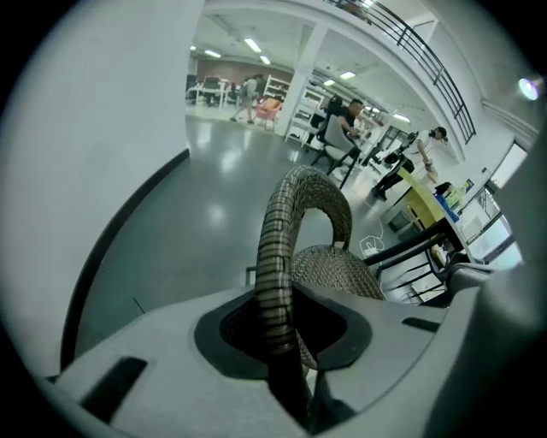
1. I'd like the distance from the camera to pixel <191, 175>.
105 centimetres
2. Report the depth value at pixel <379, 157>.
470 centimetres
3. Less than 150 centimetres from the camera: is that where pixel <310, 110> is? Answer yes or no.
No
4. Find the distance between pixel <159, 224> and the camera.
70 centimetres
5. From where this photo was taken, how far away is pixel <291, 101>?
193 centimetres
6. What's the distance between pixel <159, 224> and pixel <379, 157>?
730 centimetres
